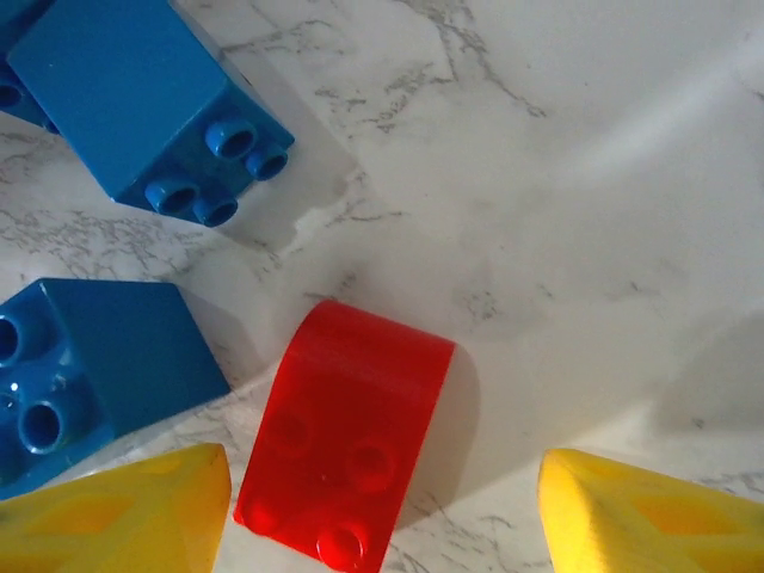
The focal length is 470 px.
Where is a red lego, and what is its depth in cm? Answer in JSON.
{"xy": [359, 379], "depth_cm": 9.0}
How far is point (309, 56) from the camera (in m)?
0.11
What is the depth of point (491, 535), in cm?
10.3
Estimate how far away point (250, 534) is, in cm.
11.4
